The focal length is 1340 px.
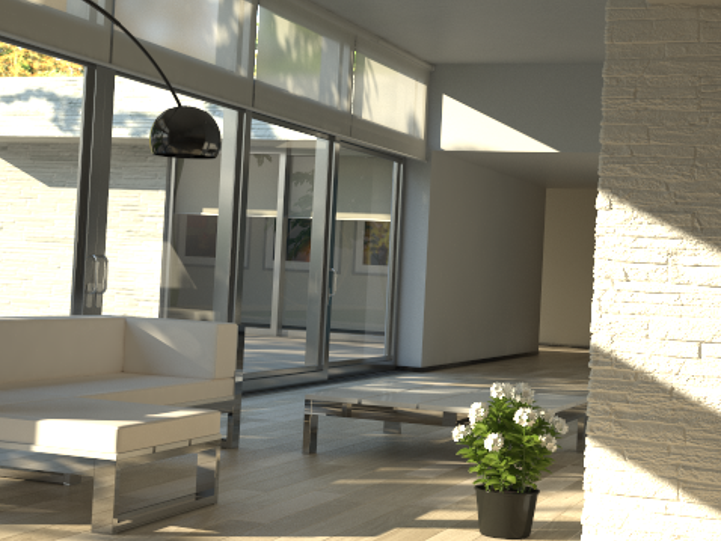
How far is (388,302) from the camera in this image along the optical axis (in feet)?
43.0

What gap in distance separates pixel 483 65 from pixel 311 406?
684 centimetres

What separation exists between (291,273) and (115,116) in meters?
3.00

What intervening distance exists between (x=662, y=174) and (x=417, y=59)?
8.21 m

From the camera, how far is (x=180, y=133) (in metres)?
5.16

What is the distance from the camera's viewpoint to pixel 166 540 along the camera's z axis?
458 cm

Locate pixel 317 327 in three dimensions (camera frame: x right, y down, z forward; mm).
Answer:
(-360, 481, 11281)

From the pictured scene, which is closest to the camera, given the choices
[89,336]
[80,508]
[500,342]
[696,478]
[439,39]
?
[696,478]

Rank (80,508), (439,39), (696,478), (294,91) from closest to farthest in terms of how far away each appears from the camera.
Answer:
(696,478) → (80,508) → (294,91) → (439,39)

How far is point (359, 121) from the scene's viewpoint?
1152 cm

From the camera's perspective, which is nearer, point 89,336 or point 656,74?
point 656,74

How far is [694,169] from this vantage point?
15.3ft

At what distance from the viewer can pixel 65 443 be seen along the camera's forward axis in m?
4.70

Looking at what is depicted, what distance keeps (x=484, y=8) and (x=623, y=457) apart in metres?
6.20

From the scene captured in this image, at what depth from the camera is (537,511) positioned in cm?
550

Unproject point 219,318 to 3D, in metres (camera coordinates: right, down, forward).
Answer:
(-0.99, 0.34, 9.43)

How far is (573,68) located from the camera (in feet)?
41.5

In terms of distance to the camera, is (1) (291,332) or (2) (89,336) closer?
(2) (89,336)

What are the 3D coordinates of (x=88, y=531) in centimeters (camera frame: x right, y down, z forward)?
(-94, 90, 467)

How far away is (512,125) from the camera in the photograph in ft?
42.2

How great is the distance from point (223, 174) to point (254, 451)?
9.79 ft

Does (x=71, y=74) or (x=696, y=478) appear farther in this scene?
(x=71, y=74)

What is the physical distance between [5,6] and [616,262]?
12.2ft
